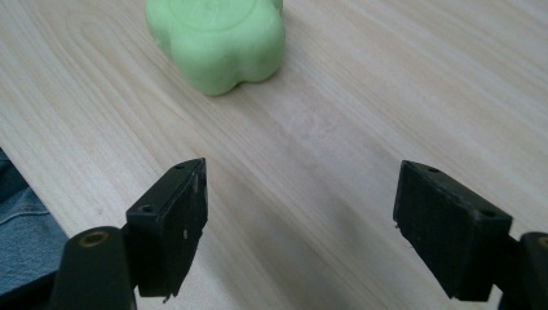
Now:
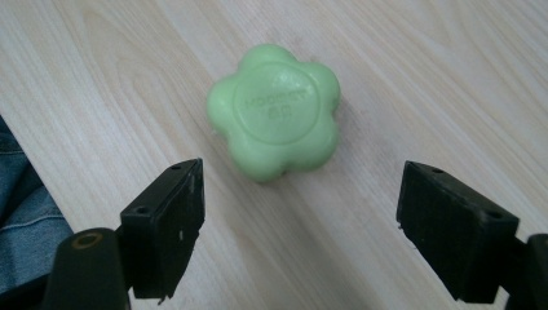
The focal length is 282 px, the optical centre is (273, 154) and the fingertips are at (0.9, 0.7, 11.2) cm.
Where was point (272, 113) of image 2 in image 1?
[208, 3]
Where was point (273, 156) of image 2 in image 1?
[214, 44]
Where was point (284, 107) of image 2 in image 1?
out of view
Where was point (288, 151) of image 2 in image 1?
[230, 37]
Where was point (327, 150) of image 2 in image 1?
[270, 31]
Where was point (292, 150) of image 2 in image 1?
[234, 35]
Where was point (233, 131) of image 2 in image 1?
[171, 27]
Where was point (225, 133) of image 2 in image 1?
[165, 34]
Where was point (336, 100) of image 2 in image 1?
out of view
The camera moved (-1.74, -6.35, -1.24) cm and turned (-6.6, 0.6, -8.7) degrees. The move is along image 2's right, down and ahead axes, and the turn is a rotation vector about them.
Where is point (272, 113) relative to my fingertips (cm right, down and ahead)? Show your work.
Match in image 1: (208, 3)
Lens distortion: small
Corrected for the turn = (208, 3) rotated by (6.6, -0.6, 8.7) degrees = (228, -51)
Parallax in y = -51 − 113 = -164 px
Pixels from centre = -51 − 154 = -205 px
Depth = (focal length × move down − pixels from centre × move ahead) / parallax = (282 × (-6.35) − (-205) × (-1.24)) / (-164) = (-1790.7 − 254.2) / (-164) = -2044.9 / (-164) = 12.5 cm
Right of the camera = (x − centre x) × depth / focal length = (272 − 273) × 12.5 / 282 = 0.0 cm
Down from the camera = (y − centre y) × depth / focal length = (113 − 154) × 12.5 / 282 = -1.8 cm
Offset = (right, down, depth) − fingertips = (0.0, -1.8, 12.5) − (0.9, 0.7, 11.2) = (-0.9, -2.5, 1.3) cm
Between the fingers? no
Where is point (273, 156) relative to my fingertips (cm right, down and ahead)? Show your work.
Match in image 1: (214, 44)
Lens distortion: small
Corrected for the turn = (214, 44) rotated by (6.6, -0.6, 8.7) degrees = (228, -4)
Parallax in y = -4 − 156 = -160 px
Pixels from centre = -4 − 154 = -158 px
Depth = (focal length × move down − pixels from centre × move ahead) / parallax = (282 × (-6.35) − (-158) × (-1.24)) / (-160) = (-1790.7 − 195.92) / (-160) = -1986.62 / (-160) = 12.4 cm
Right of the camera = (x − centre x) × depth / focal length = (273 − 273) × 12.4 / 282 = 0.0 cm
Down from the camera = (y − centre y) × depth / focal length = (156 − 154) × 12.4 / 282 = 0.1 cm
Offset = (right, down, depth) − fingertips = (0.0, 0.1, 12.4) − (0.9, 0.7, 11.2) = (-0.9, -0.6, 1.2) cm
Between the fingers? maybe
